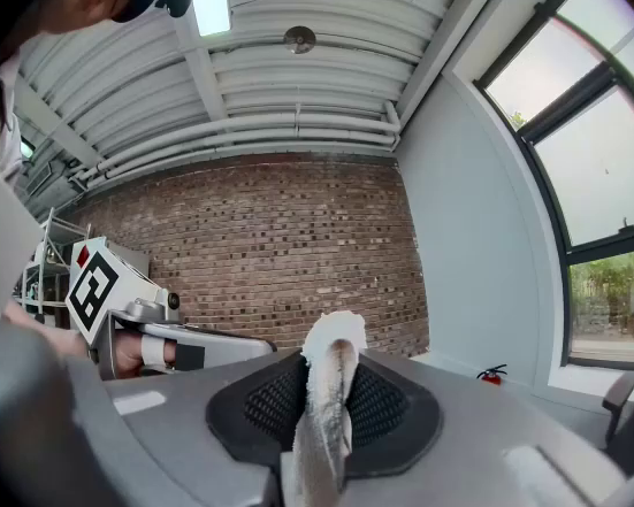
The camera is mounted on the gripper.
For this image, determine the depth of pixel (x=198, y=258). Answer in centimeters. Roughly 141.3 cm
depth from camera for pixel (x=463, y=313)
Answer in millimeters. Roughly 1047 mm
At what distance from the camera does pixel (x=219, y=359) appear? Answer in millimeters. Roughly 100 mm
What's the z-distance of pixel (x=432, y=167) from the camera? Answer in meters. Roughly 1.304 m
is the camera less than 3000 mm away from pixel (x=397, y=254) Yes
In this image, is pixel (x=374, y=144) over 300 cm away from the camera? No
